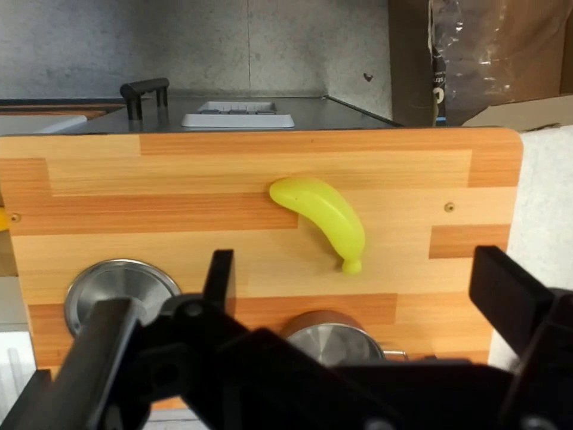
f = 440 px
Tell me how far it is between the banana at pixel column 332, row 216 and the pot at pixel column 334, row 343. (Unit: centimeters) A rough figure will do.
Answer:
11 cm.
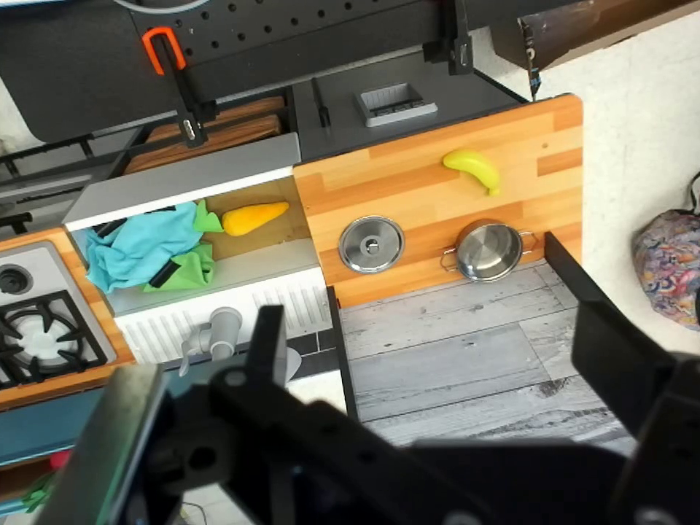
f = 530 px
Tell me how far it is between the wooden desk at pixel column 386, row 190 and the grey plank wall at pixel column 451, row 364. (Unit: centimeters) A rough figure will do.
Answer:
26 cm.
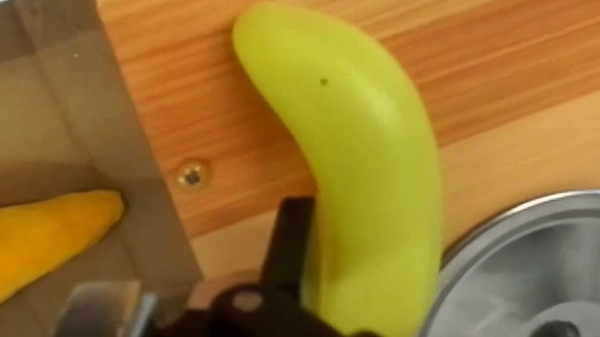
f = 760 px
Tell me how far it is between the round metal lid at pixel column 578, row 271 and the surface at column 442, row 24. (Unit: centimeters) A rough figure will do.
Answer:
8 cm.
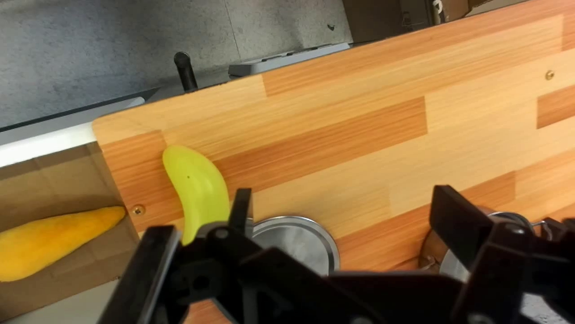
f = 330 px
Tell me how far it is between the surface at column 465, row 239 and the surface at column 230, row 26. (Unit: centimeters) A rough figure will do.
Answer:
68 cm.
